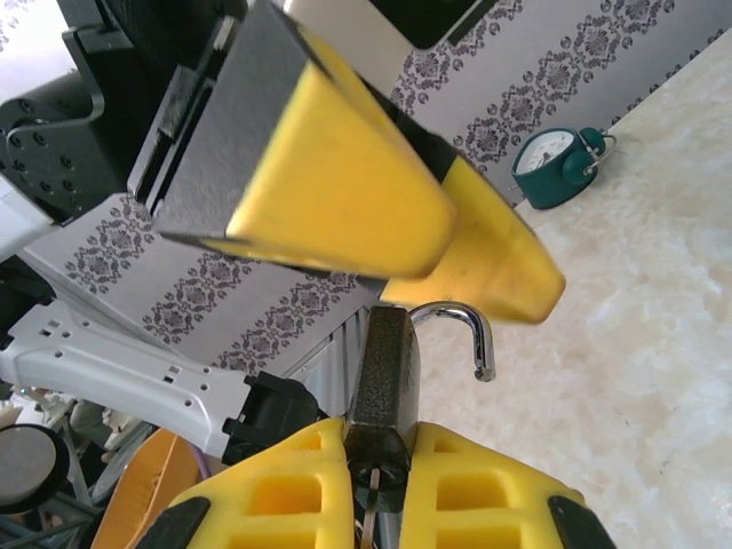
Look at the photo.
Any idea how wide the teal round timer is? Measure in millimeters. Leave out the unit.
104
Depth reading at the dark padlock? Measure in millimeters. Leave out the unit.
83
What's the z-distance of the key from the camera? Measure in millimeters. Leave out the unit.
77
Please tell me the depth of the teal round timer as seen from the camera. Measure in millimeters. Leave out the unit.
492
